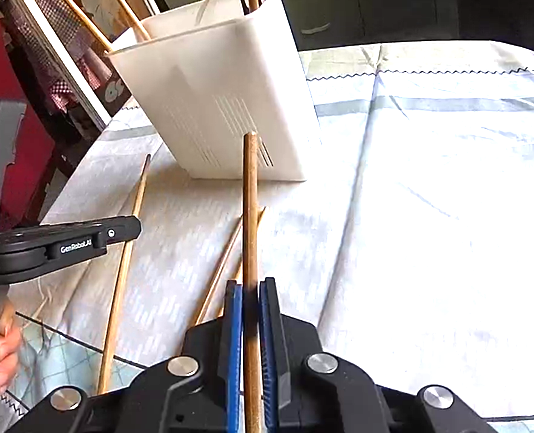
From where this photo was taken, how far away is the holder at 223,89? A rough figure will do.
~26 centimeters.
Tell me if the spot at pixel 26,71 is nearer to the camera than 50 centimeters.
No.
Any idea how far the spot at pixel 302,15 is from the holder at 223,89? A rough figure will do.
~160 centimeters.
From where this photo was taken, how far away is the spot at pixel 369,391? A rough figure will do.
~7 centimeters.
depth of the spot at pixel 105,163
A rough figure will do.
~45 centimeters.
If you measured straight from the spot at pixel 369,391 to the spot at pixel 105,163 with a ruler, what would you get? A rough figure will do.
~46 centimeters.
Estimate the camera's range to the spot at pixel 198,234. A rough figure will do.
~32 centimeters.
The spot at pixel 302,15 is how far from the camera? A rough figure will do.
~159 centimeters.
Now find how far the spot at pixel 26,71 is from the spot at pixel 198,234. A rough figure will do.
~144 centimeters.
